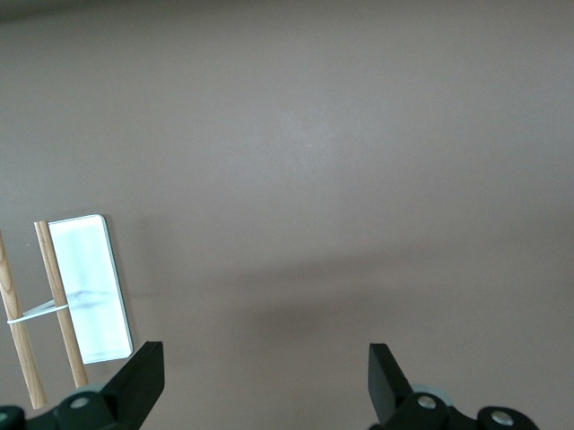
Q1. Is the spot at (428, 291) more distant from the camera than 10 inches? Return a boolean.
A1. True

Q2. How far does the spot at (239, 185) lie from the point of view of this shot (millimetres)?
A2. About 542 millimetres.

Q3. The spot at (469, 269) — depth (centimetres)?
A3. About 53.9 centimetres.

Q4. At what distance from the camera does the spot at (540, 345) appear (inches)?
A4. About 21.5 inches.

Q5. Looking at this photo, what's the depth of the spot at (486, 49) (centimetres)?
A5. About 50.3 centimetres.

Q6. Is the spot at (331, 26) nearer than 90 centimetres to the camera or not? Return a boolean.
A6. True

